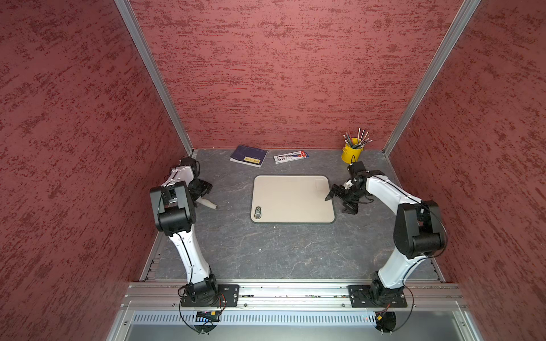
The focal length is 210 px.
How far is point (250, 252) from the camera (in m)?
0.856
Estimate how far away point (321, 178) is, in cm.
110.4
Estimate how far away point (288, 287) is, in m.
0.792
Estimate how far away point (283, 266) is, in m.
0.823
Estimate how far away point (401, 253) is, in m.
0.518
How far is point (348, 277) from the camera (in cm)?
80.2
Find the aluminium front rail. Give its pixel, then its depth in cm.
(272, 295), 77.0 cm
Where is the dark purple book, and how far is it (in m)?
(250, 156), 1.185 m
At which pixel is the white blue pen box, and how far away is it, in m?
(296, 155), 1.192 m
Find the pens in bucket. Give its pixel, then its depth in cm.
(363, 138), 110.5 cm
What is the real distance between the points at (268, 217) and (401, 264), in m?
0.549
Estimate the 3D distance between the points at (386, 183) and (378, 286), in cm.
34.0
